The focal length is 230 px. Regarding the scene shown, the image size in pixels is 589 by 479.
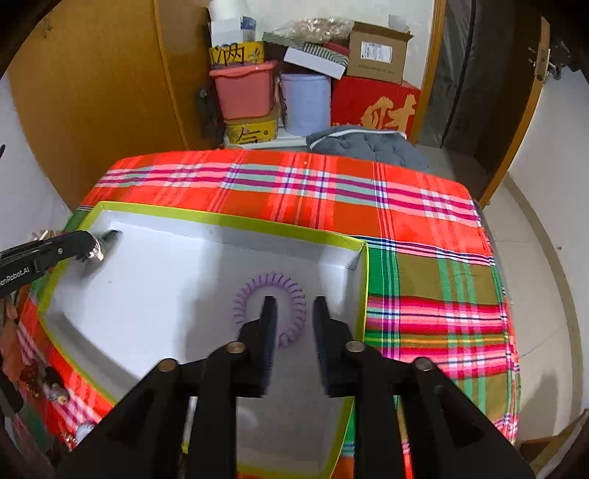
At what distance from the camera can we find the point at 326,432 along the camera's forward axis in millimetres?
103

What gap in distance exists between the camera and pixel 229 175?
243 mm

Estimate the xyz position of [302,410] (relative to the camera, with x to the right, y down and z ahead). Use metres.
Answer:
(0.006, 0.100, 0.113)

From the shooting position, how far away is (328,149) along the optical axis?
675 millimetres

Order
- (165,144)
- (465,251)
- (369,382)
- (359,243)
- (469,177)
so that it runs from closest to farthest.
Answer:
(369,382) → (359,243) → (465,251) → (165,144) → (469,177)

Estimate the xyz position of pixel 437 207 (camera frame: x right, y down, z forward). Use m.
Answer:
(0.161, -0.044, 0.211)

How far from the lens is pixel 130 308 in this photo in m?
0.15

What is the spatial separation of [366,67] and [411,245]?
2.788 ft

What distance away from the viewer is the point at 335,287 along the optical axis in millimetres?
162

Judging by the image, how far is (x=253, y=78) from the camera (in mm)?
590

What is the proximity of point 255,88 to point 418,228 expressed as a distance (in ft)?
2.37

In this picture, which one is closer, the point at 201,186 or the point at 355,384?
the point at 355,384

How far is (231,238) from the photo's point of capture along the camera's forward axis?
0.18 metres

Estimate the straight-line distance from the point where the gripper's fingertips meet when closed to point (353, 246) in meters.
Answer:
0.06

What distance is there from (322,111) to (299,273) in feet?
2.64

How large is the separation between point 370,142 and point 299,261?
0.66m

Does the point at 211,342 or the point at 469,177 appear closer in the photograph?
the point at 211,342

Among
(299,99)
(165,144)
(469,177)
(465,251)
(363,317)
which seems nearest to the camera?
(363,317)

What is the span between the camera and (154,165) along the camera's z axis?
271 mm

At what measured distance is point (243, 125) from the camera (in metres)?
0.72

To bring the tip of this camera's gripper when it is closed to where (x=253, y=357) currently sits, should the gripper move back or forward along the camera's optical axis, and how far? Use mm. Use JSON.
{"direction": "back", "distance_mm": 55}

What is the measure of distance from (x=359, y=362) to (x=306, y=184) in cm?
19.4

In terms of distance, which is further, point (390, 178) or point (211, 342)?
point (390, 178)

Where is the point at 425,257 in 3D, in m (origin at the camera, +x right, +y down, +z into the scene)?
(0.117, 0.009, 0.176)

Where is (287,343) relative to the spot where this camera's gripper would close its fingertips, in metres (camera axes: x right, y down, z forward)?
(-0.005, 0.025, 0.007)

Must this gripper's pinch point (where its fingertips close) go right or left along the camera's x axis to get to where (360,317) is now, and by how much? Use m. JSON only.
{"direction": "right", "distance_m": 0.038}

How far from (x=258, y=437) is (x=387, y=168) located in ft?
0.96
